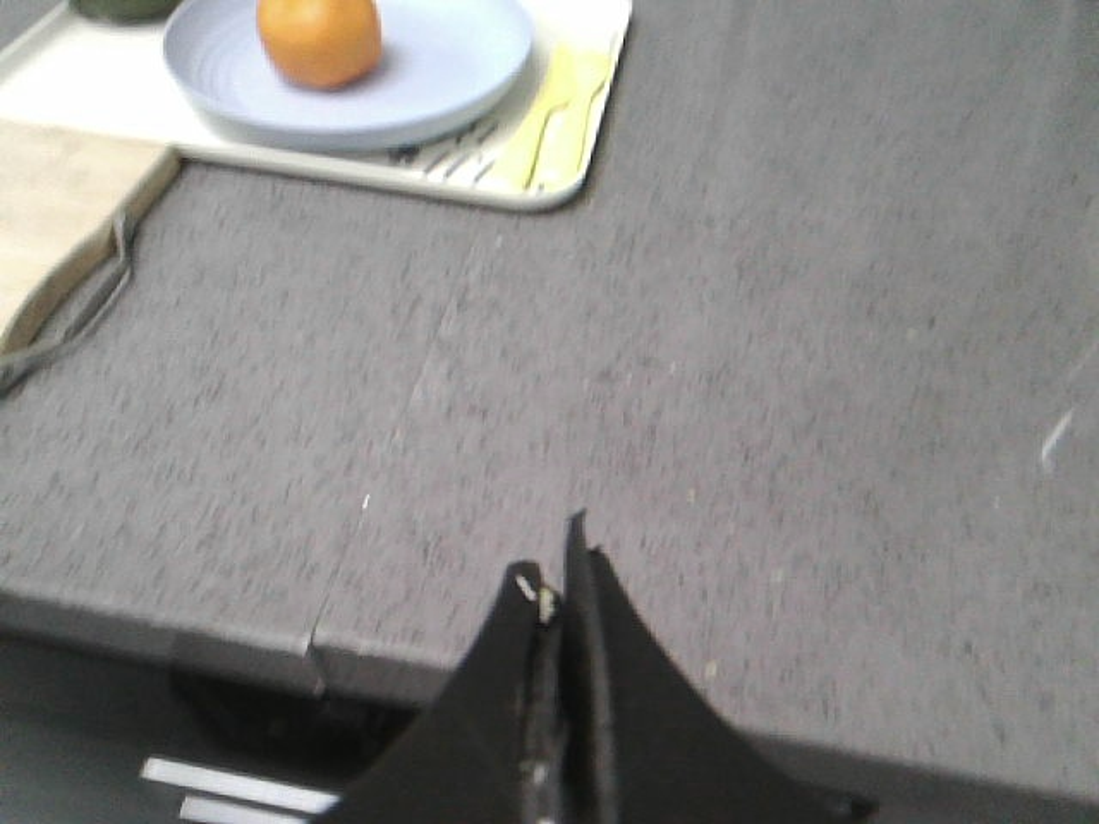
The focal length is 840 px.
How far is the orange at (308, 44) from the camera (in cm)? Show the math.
True span ≈ 6.8 cm
Endpoints: (263, 44), (380, 44)
Span in pixels = 380 - 263 = 117 px
Depth = focal length · true span / span in pixels = 840 · 6.8 / 117 = 48.8 cm
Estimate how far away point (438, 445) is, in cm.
35.8
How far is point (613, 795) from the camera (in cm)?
6.4
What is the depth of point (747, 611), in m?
0.31
